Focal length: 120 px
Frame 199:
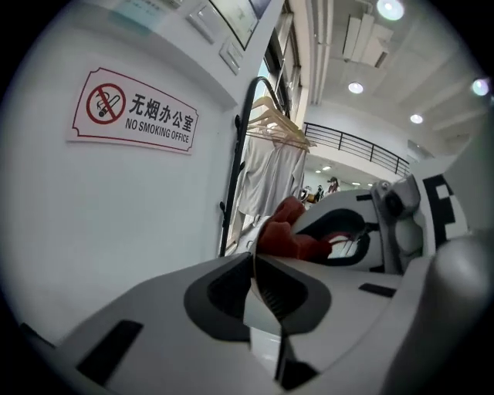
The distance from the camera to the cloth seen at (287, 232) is 10.8 cm.
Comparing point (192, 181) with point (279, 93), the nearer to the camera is point (192, 181).
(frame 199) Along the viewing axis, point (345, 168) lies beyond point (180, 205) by 385.1 cm.
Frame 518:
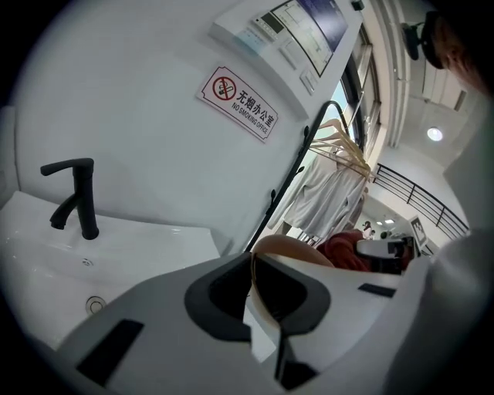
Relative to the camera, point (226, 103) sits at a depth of 25.9 cm.
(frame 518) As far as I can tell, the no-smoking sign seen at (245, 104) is 28.4 cm from the camera.
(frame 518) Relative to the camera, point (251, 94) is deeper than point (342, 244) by 12.1 cm.
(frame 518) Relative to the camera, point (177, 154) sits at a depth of 26.1 cm.
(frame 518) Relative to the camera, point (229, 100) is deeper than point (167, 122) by 4.7 cm.
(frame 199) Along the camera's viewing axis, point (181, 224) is 29.8 cm out.
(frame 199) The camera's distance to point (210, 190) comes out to 36.2 cm.
